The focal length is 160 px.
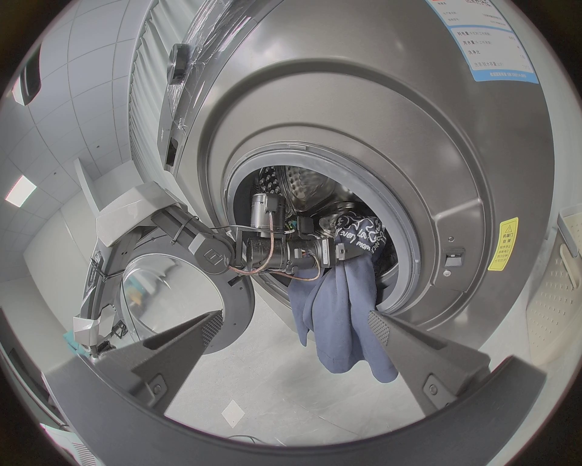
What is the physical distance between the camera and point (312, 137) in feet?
0.412

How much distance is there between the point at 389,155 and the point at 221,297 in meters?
0.420

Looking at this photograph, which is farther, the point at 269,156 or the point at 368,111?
the point at 269,156

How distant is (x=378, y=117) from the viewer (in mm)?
86

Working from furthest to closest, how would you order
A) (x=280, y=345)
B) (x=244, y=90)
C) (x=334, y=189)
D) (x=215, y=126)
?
(x=280, y=345), (x=334, y=189), (x=215, y=126), (x=244, y=90)

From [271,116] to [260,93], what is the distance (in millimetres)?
25

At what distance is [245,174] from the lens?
19.3 centimetres

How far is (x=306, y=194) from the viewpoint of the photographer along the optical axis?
0.530 m

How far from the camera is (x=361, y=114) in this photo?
9.2 centimetres

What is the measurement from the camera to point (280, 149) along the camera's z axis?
0.477 ft

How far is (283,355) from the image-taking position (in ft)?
1.801

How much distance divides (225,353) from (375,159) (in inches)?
38.60

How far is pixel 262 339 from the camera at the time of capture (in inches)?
26.24

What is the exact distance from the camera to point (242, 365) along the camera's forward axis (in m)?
0.570

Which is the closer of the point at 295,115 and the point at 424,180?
the point at 424,180

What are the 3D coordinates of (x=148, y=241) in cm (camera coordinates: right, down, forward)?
(-32.0, 1.9, 27.7)

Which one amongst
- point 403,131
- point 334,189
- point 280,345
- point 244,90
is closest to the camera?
point 403,131

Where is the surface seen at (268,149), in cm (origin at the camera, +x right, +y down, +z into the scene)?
(-2.4, -8.7, 15.2)

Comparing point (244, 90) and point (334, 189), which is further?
point (334, 189)

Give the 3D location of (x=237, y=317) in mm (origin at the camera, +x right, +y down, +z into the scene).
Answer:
(-146, 228, 382)

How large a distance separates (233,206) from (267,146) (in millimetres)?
134

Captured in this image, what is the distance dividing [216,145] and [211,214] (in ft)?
0.587

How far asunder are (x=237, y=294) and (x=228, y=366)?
567mm
